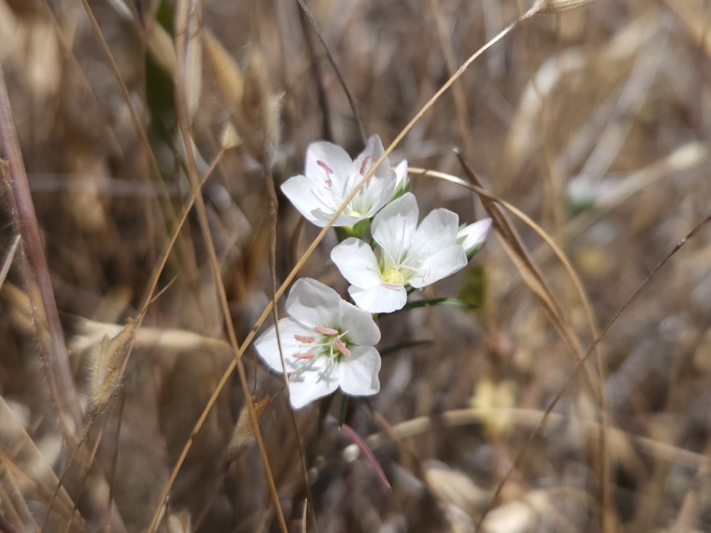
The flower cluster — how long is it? 0.038 m
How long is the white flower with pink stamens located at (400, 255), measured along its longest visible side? 0.018 m
